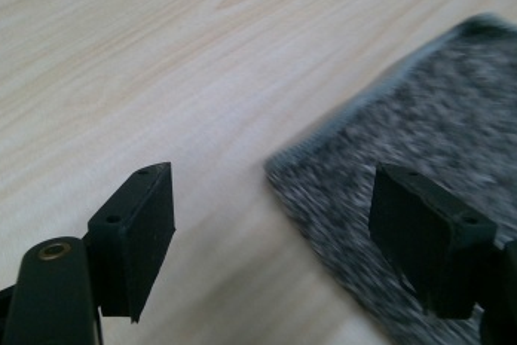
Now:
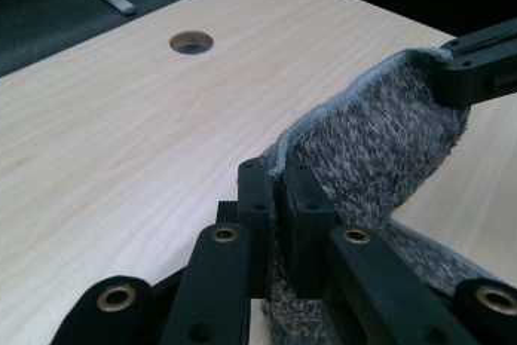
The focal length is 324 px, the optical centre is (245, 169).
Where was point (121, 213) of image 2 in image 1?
[233, 81]
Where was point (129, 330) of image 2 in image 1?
on the gripper
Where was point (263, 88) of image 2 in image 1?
out of view
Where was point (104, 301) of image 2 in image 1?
on the gripper
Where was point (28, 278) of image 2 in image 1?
[100, 158]
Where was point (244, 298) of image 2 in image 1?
on the gripper
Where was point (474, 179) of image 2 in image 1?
out of view
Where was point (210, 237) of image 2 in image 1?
on the gripper
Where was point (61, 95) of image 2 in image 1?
out of view
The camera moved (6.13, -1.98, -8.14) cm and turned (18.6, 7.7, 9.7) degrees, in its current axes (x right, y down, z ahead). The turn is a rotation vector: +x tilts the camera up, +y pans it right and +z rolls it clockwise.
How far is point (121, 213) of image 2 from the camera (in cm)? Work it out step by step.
Same point in image 1: (233, 81)
Lens distortion: small
Corrected for the turn = (233, 81) rotated by (-18.6, -7.7, -9.7) degrees = (184, 194)
Disparity in x = 184 - 121 = 63 px
Pixels from centre = 184 - 245 = -61 px
Depth = (focal length * move right - pixels from centre * move ahead) / disparity = (324 * 6.13 - (-61) * (-8.14)) / 63 = (1986.12 - 496.54) / 63 = 1489.58 / 63 = 23.6 cm
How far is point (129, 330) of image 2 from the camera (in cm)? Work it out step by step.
Same point in image 1: it moves with the camera, so can't triangulate
Depth ≈ 5.2 cm
